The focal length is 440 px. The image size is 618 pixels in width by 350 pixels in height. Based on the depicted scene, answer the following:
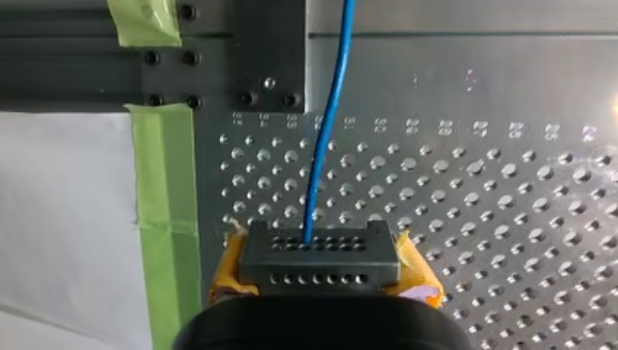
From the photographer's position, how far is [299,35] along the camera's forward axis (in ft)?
0.916

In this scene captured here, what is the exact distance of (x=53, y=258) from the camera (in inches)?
15.17

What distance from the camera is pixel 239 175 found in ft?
1.041

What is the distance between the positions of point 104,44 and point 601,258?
1.203 ft

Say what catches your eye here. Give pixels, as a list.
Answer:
- blue cable [328, 123]

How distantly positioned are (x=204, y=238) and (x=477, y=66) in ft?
0.737

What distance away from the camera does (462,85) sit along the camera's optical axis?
0.870 feet

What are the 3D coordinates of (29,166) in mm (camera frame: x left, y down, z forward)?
(234, -17, 367)

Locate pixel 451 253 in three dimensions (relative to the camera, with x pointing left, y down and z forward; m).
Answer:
(-0.093, 0.043, 0.290)

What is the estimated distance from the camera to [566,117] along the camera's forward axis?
255 mm

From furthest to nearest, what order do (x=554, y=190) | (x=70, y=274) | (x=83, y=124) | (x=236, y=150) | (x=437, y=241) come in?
(x=70, y=274), (x=83, y=124), (x=236, y=150), (x=437, y=241), (x=554, y=190)

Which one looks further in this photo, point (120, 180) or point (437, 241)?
point (120, 180)

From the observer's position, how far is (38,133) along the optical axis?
14.00 inches

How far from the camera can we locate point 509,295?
0.288m

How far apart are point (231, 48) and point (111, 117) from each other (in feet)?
0.366

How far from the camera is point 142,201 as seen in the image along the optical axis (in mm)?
344

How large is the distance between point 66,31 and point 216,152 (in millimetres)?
150

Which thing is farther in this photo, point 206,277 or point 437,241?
point 206,277
